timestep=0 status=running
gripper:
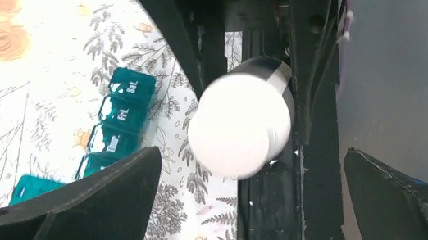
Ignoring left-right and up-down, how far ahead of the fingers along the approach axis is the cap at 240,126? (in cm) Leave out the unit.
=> 0.5
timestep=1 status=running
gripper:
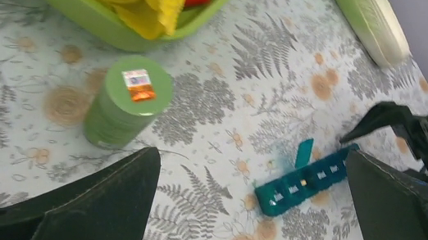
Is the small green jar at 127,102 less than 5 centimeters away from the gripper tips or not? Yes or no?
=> No.
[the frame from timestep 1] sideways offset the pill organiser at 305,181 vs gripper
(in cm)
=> 6.4 right
